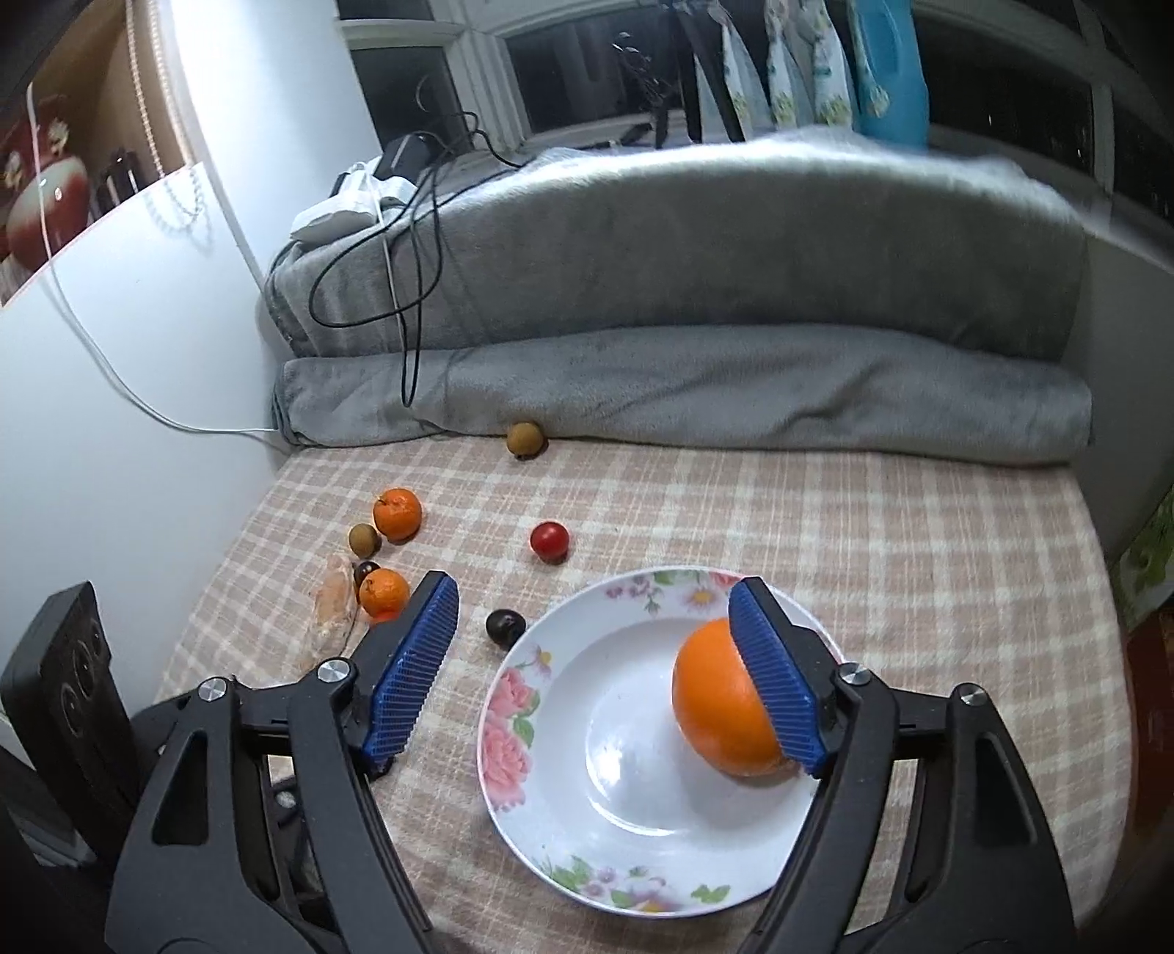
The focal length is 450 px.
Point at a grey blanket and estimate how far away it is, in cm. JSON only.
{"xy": [800, 385], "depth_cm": 29.4}
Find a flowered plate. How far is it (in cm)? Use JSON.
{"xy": [596, 789], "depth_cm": 18.0}
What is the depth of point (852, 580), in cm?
23.2
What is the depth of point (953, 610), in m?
0.19
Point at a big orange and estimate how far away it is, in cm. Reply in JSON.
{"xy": [719, 710], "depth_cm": 14.9}
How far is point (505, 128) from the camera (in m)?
0.84
